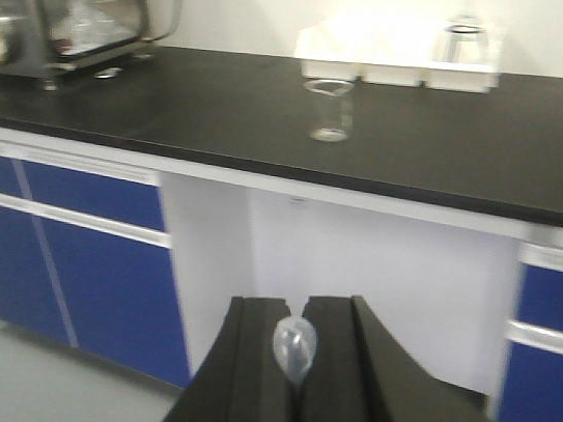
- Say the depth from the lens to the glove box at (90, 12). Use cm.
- 137.3 cm from the camera.
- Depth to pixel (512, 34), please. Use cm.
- 126.0 cm from the camera.
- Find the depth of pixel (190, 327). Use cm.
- Estimated at 119.5 cm.
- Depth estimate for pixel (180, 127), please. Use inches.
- About 40.2 in from the camera.
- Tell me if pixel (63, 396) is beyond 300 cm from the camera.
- no
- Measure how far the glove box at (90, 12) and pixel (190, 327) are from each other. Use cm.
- Around 86.5 cm, point to point.
